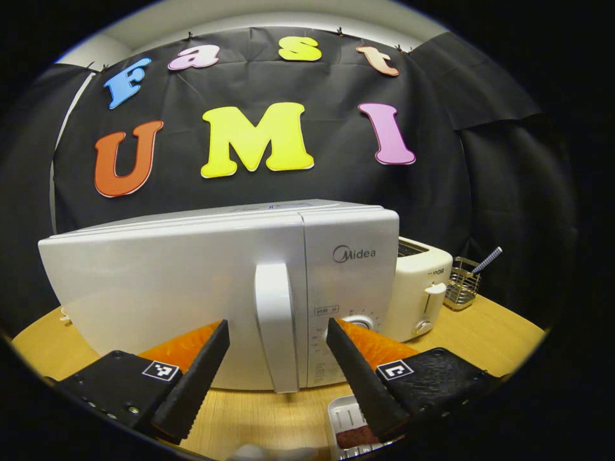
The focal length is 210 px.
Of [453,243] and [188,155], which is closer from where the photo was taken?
[188,155]

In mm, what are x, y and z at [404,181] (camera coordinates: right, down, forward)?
(343, -192, 643)

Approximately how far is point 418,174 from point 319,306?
2.323 feet

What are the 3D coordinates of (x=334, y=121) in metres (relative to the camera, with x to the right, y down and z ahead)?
(0.105, -0.422, 0.607)

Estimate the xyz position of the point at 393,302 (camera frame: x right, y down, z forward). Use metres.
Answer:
(0.113, 0.104, 0.234)

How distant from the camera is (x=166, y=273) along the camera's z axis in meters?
0.115

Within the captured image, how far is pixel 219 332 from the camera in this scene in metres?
0.111

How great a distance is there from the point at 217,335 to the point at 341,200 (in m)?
0.561

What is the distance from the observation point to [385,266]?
144 mm

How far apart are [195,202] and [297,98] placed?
1.752 feet

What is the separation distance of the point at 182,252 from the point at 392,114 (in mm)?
834

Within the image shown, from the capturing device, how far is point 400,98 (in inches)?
23.84

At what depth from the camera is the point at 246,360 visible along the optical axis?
142 mm

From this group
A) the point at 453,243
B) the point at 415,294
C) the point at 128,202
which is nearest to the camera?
the point at 415,294

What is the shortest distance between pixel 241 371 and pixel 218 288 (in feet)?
0.368

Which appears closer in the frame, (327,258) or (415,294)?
(327,258)

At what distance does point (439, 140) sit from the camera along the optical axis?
0.650 metres

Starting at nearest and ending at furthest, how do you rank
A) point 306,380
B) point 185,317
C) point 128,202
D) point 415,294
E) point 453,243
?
point 185,317, point 306,380, point 415,294, point 128,202, point 453,243

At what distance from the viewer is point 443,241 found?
2.251ft

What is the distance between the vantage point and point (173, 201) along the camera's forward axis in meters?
0.510

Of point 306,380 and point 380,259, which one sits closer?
point 380,259

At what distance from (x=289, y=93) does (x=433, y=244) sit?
2.672 ft

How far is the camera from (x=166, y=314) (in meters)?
0.120
